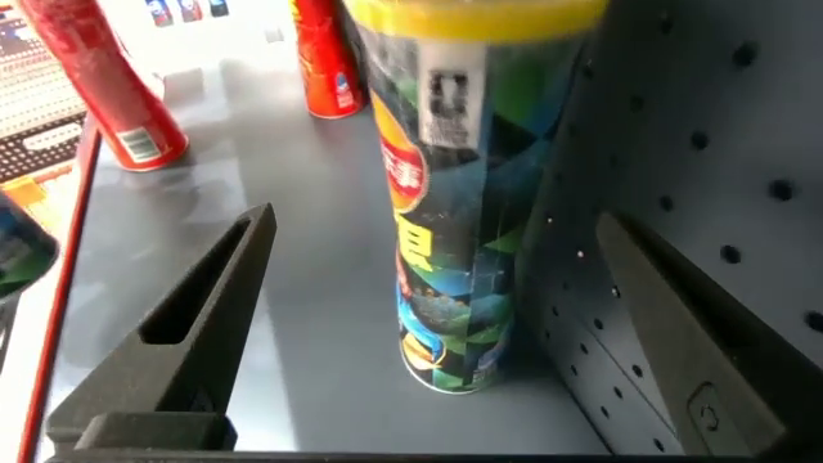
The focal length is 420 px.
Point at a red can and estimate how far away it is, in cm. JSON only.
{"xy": [147, 140], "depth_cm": 38.3}
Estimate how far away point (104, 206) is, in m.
0.375
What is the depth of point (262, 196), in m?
0.372
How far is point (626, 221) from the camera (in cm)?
11.1
